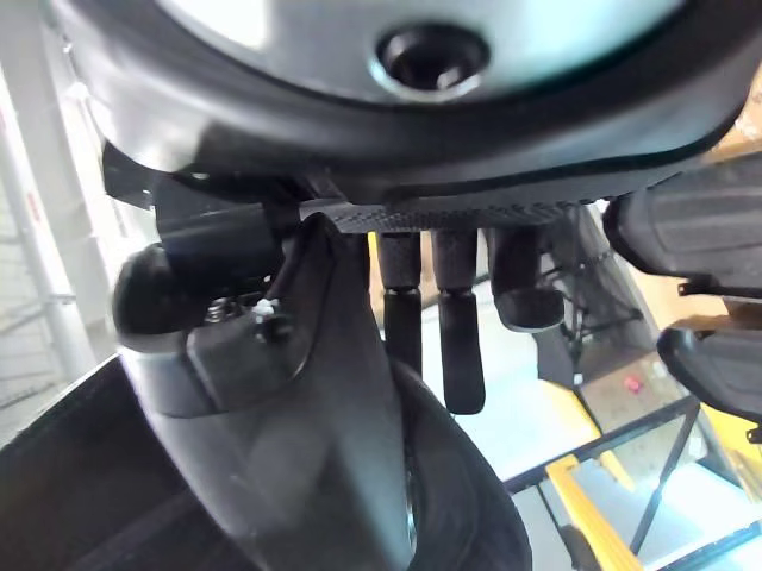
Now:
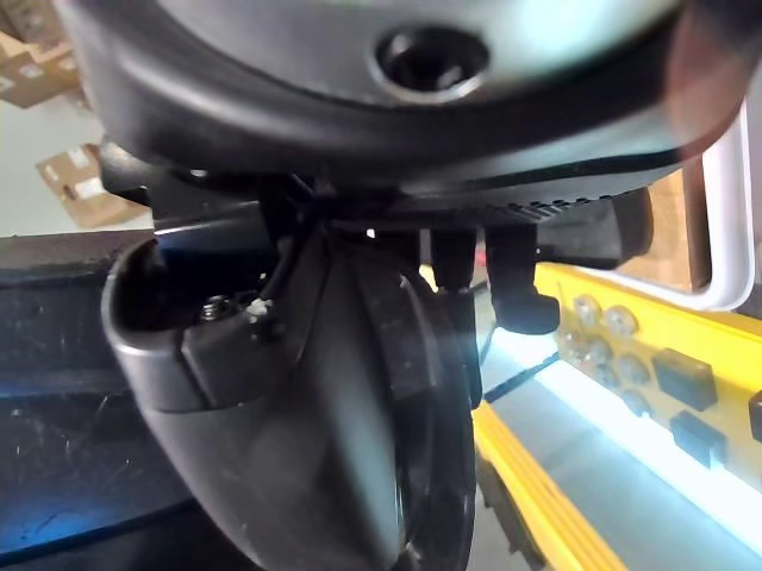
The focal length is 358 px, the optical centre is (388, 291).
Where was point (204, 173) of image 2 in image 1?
on the gripper
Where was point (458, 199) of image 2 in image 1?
on the gripper
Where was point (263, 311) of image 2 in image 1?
moved
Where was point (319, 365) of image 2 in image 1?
on the gripper
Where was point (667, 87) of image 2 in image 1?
moved
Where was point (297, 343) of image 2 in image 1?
on the gripper
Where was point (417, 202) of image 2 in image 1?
on the gripper
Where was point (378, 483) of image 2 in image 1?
moved
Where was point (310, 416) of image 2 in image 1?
on the gripper
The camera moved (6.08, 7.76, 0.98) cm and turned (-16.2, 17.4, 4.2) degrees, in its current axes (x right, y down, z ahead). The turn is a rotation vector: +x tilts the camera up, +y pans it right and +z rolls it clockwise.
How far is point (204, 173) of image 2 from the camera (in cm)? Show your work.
Match in image 1: it moves with the camera, so can't triangulate
Depth by eye ≈ 6.7 cm
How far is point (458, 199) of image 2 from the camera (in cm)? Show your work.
Match in image 1: it moves with the camera, so can't triangulate
Depth by eye ≈ 8.0 cm
